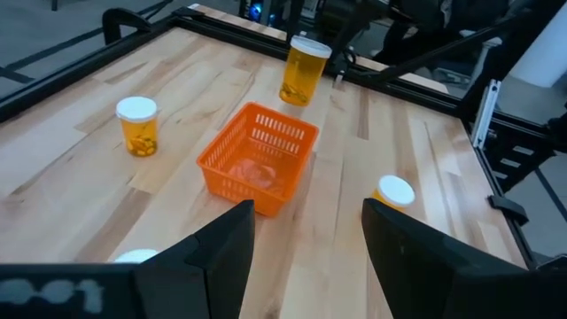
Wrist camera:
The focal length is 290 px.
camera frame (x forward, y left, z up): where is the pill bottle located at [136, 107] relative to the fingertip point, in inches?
(9.2, 7.4, 3.3)
